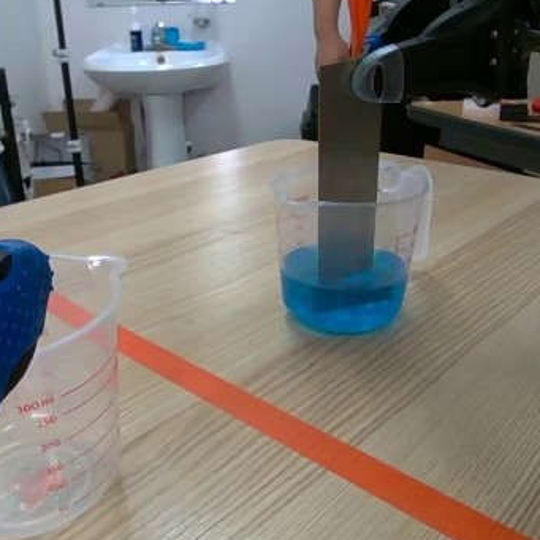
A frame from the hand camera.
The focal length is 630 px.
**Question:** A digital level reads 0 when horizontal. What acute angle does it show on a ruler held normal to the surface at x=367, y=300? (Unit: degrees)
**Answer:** About 2°.

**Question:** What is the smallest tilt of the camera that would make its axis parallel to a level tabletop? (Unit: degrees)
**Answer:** About 23°.

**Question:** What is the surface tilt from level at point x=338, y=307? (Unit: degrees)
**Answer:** About 85°.

